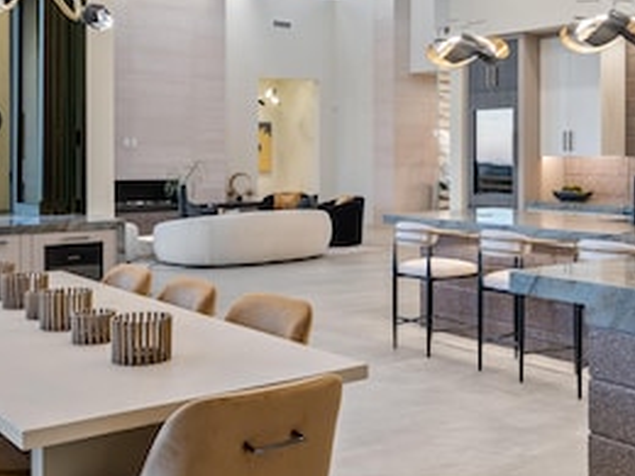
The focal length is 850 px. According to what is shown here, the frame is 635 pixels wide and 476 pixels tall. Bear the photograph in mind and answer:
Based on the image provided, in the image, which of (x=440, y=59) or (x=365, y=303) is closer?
(x=440, y=59)

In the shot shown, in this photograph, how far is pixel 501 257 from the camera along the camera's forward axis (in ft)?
19.1

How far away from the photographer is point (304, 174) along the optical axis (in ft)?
50.5

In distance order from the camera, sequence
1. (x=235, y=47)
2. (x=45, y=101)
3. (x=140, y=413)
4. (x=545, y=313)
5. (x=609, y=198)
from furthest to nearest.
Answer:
(x=235, y=47), (x=609, y=198), (x=45, y=101), (x=545, y=313), (x=140, y=413)

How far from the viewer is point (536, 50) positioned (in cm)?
852

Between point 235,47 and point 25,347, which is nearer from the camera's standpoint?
point 25,347

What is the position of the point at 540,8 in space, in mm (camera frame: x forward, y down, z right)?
(8123, -2278, 2222)

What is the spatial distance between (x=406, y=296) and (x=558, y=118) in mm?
2531

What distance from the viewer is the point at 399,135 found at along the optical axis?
1361cm

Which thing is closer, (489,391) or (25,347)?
(25,347)

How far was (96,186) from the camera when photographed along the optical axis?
22.2 ft

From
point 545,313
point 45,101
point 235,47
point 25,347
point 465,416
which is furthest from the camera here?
point 235,47

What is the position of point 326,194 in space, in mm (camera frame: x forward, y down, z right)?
(14966, -794, 173)

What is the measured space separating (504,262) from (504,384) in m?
1.19

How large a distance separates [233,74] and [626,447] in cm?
1155

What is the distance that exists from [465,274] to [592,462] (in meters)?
2.51

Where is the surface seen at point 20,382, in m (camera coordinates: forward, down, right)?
(2.26, 0.35, -0.74)

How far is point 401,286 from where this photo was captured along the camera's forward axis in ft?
26.3

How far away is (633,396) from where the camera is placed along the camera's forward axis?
8.89ft

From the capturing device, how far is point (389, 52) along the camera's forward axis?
44.4 ft

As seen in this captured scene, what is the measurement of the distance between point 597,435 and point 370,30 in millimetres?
11845

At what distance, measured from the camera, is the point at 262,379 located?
2.23 metres

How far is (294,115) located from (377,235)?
11.5 feet
